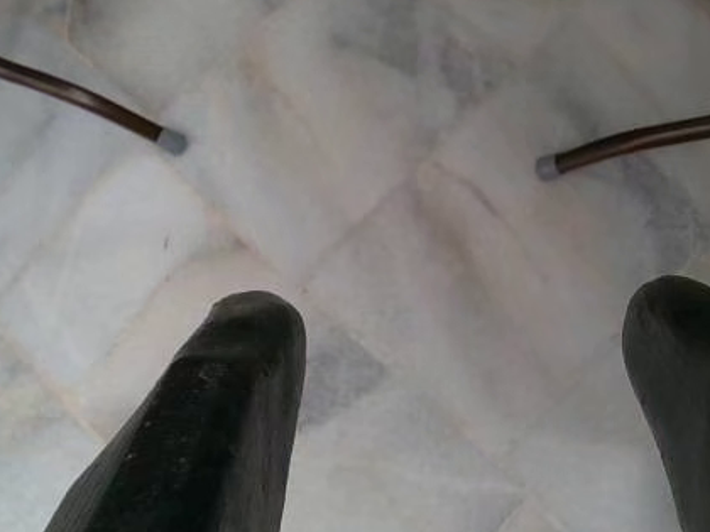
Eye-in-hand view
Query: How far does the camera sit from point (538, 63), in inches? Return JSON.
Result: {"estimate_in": 30.6}
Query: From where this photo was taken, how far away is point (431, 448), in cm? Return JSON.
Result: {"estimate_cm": 66.0}
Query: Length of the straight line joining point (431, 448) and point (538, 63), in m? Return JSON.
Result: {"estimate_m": 0.447}
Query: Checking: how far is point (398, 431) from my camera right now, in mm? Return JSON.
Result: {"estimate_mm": 671}
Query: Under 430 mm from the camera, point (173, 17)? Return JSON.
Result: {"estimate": false}
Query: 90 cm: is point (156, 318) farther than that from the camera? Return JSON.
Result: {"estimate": false}
